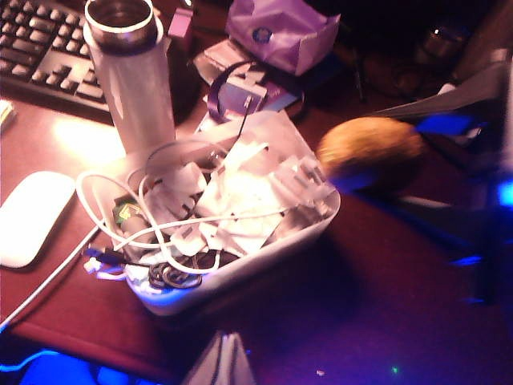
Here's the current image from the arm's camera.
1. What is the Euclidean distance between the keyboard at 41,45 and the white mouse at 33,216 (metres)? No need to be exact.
I'd say 0.25 metres.
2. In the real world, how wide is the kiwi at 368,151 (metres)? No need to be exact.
Best guess: 0.07 metres.
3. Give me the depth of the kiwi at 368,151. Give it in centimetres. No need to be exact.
Somewhere near 23 centimetres.
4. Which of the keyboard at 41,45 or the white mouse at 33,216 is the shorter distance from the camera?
Closer: the white mouse
